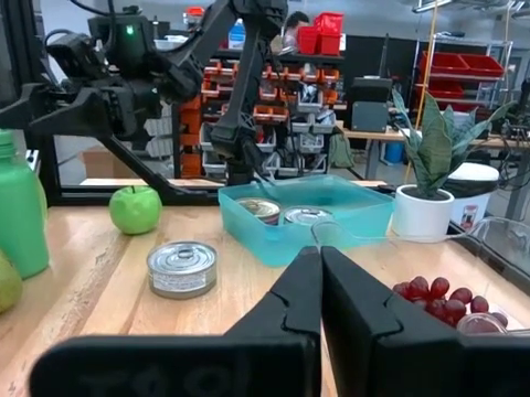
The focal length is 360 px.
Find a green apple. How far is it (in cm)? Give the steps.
Location: (135, 207)
Endpoints: (109, 210), (161, 210)
Apparent size = 161 - 109 = 52 px
Real size ≈ 7.7 cm
Depth = focal length * real size / apparent size = 360 * 7.7 / 52 = 53.3 cm
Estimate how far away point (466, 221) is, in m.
2.187
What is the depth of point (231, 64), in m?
2.194
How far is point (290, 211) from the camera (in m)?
0.625
